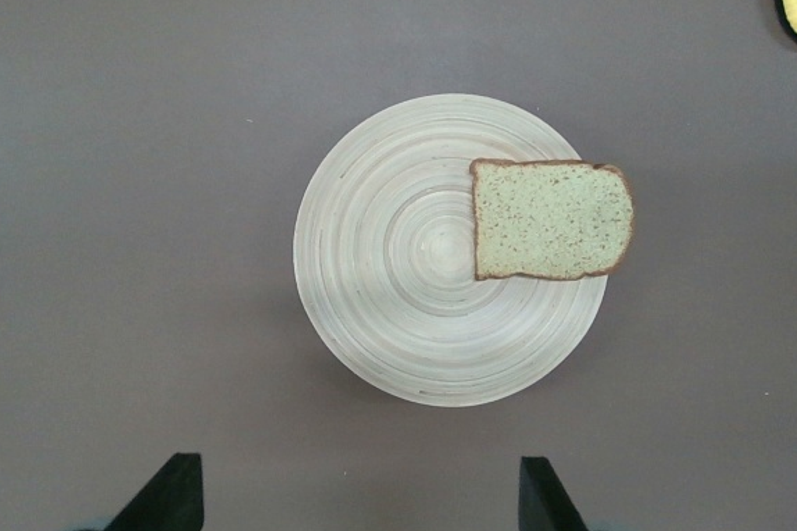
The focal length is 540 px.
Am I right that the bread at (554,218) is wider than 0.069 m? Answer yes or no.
yes
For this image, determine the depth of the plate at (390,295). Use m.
around 0.54 m
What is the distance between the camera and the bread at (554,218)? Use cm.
around 49 cm
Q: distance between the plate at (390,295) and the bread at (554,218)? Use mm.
around 175 mm
